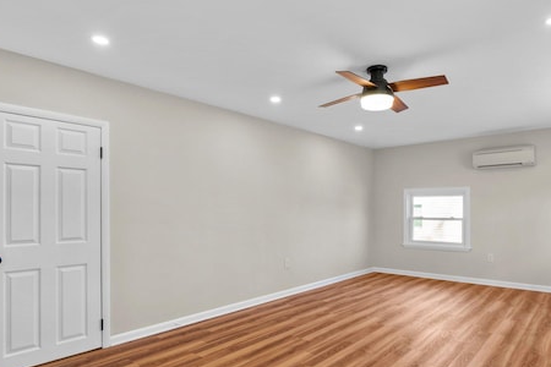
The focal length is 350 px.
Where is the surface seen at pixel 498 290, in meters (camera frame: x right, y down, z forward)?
(3.59, 1.72, 5.27)

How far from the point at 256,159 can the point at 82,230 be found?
2340mm

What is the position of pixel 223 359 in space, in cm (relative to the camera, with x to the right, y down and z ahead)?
(-45, 155, 299)

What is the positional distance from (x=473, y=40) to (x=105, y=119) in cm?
332

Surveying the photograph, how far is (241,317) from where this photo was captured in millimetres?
4179

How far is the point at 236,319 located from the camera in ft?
13.4

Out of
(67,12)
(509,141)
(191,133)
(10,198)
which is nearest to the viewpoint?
(67,12)

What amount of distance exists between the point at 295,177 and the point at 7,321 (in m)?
3.80

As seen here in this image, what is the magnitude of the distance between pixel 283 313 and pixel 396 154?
423 centimetres

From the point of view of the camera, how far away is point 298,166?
555 cm

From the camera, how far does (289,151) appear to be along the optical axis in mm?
5424

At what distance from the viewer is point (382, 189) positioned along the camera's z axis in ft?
23.5

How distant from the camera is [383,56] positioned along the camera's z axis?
3.05m

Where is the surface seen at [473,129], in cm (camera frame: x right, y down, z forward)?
(316, -86, 546)

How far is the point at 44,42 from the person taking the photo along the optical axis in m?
2.92

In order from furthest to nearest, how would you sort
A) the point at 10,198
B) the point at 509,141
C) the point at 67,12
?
the point at 509,141
the point at 10,198
the point at 67,12

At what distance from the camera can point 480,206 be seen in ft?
19.3

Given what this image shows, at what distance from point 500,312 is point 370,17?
12.8ft

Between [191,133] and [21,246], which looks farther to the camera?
[191,133]

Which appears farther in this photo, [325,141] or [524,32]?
[325,141]

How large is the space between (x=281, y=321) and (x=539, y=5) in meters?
3.65

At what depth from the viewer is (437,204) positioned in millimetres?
6479

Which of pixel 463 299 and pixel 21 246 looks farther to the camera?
pixel 463 299
